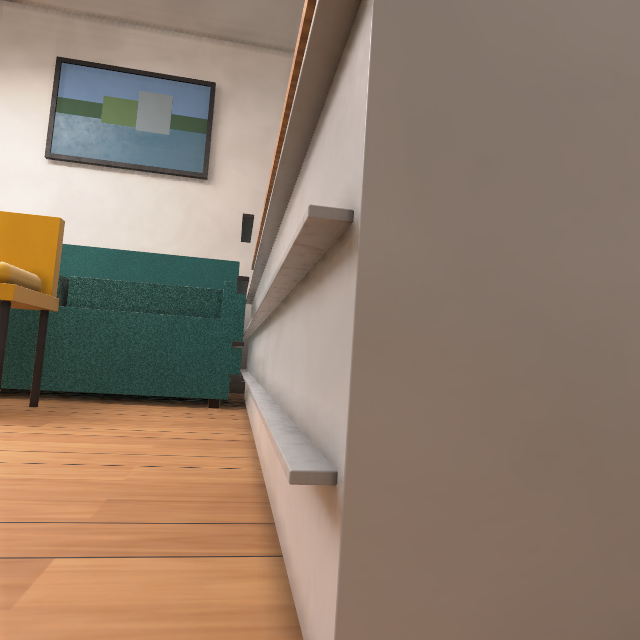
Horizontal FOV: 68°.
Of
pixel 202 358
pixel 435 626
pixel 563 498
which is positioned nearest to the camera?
pixel 435 626

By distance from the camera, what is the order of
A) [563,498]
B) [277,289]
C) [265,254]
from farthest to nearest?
1. [265,254]
2. [277,289]
3. [563,498]

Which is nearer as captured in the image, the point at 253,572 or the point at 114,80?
the point at 253,572

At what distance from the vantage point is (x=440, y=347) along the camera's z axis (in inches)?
15.28

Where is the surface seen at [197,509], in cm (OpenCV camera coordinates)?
(-22.0, 34.1, 84.8)

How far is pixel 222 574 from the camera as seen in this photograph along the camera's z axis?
1.984 feet

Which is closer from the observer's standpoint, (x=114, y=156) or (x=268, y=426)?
(x=268, y=426)

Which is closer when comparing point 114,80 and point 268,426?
point 268,426

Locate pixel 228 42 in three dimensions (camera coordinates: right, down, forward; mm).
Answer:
(-710, -2154, 3662)

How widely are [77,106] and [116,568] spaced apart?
366.4cm

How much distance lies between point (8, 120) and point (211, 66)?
1498 millimetres

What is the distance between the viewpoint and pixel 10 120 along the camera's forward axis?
10.945 ft

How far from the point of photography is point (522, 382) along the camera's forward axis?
15.71 inches

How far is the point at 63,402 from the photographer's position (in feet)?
7.398

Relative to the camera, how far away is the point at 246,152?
362.5cm

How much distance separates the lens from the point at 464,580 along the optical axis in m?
0.377

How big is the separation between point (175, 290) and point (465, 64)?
2228 millimetres

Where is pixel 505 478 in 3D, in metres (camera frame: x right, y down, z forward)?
(0.153, 0.131, 0.390)

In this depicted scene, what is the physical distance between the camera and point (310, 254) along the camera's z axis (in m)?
0.536

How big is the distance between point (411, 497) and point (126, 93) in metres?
3.876

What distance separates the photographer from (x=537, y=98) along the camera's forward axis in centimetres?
42.2

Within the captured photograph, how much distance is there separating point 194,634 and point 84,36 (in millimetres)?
4162

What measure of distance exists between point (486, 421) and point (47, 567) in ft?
1.862
